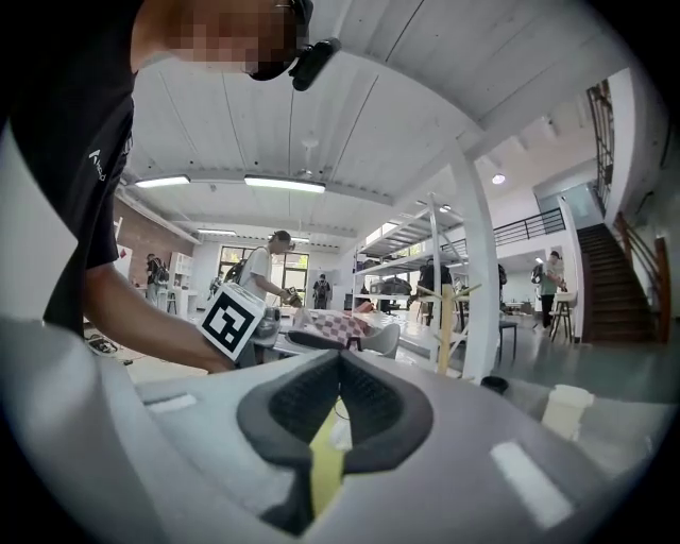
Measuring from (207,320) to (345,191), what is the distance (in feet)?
9.59

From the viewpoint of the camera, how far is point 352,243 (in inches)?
193.55

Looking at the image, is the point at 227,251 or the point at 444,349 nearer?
the point at 444,349

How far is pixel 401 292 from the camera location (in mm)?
2106

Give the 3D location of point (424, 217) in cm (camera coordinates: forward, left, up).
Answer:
(156.4, -89.5, 57.0)

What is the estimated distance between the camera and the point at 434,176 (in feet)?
6.28

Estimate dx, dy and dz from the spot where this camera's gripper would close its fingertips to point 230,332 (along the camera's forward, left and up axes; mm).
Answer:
(56, 125, -21)

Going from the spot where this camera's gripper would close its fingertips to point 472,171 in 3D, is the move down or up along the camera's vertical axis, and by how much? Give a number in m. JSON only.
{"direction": "up", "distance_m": 1.179}

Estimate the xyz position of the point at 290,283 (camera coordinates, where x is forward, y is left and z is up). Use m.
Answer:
(4.754, 1.537, -0.392)

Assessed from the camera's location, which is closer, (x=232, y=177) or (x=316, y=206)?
(x=232, y=177)

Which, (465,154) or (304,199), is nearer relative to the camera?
(465,154)

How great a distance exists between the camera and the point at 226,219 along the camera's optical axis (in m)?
3.72

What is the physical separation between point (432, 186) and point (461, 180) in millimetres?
760

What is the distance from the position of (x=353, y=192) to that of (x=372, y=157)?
2.554 feet

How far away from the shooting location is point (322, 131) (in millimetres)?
1599

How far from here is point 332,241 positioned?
16.064ft

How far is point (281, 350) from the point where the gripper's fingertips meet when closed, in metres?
0.10

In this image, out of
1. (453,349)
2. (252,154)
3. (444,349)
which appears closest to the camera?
(444,349)

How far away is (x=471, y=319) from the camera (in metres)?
1.26

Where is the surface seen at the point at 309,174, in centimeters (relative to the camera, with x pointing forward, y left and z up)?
(192.7, 41.5, 127.0)

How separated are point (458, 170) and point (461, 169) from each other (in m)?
0.05

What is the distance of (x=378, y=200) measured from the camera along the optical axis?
2.86 metres

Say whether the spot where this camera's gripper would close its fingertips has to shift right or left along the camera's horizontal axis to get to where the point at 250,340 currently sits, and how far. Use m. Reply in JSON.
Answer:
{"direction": "left", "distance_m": 0.100}

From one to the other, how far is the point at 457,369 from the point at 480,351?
1.919 feet

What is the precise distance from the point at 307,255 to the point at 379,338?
4039mm

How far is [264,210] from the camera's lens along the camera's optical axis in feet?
11.72

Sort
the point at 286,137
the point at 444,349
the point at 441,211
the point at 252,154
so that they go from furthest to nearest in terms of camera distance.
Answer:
the point at 252,154, the point at 286,137, the point at 441,211, the point at 444,349
